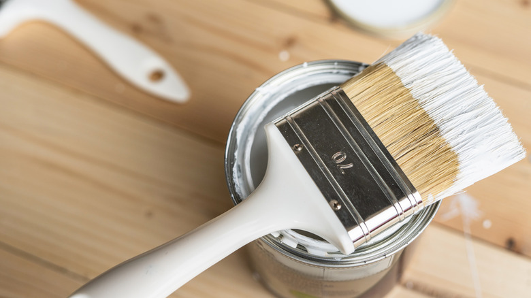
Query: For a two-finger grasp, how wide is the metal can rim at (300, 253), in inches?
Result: 4.1 inches
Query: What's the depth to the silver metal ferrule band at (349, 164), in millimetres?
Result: 348 millimetres
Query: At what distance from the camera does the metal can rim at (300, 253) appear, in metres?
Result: 0.364 metres
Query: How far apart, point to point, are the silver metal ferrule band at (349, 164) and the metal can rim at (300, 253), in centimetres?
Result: 5.1 centimetres
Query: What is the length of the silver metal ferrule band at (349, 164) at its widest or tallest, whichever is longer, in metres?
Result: 0.070 metres
